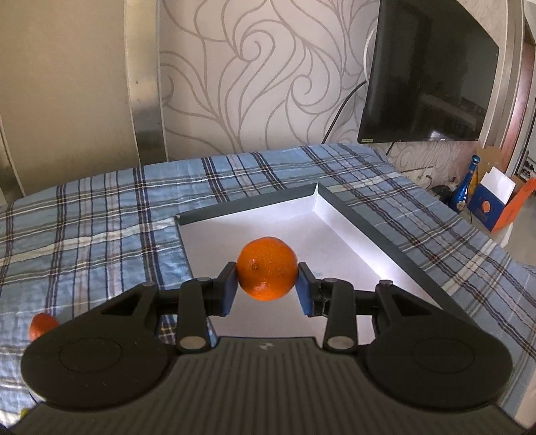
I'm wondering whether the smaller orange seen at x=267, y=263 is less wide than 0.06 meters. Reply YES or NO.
YES

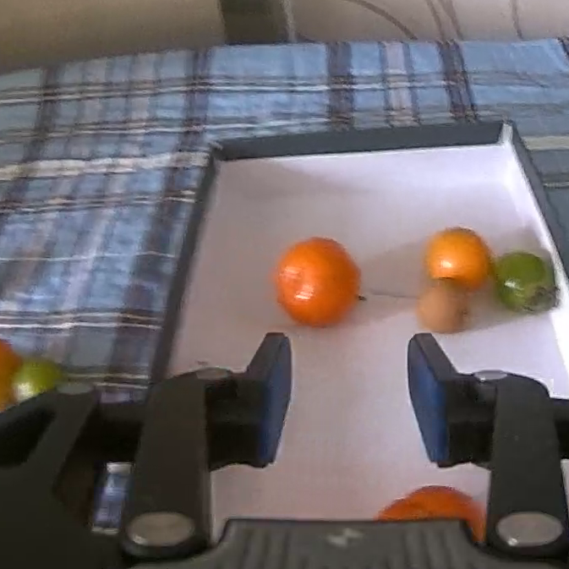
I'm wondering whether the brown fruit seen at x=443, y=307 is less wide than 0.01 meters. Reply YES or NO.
NO

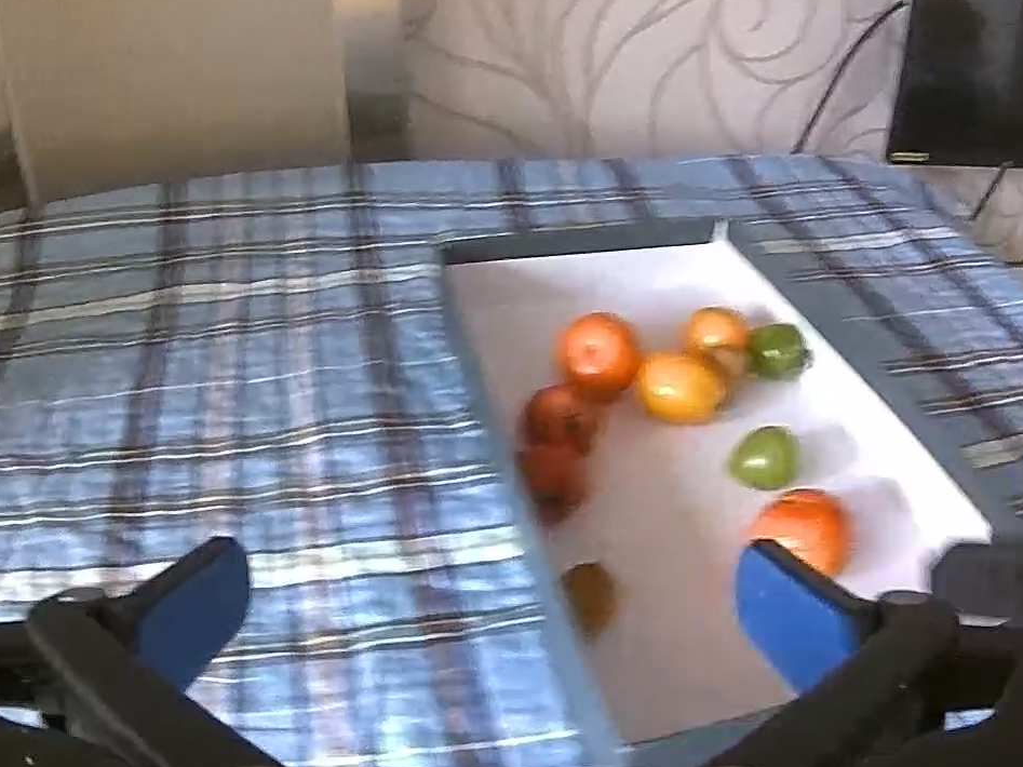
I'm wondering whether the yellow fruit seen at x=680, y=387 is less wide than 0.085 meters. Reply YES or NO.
YES

